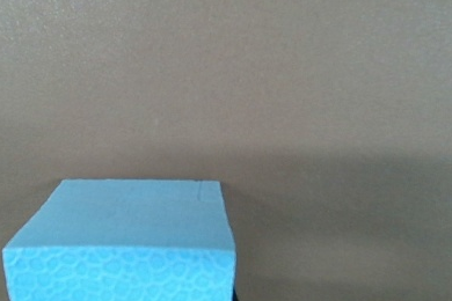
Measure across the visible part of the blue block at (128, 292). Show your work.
Actual size ≈ 5.9 cm
Opposite edges: (8, 292), (232, 292)
Apparent size = 232 - 8 = 224 px
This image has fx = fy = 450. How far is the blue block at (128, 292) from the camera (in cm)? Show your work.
Distance = focal length · actual size / apparent size = 450 · 5.9 / 224 = 11.9 cm
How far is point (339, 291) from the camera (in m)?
0.172
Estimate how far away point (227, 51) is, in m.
0.166
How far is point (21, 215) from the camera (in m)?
0.176
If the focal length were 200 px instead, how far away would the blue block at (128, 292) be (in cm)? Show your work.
Distance = focal length · actual size / apparent size = 200 · 5.9 / 224 = 5.3 cm
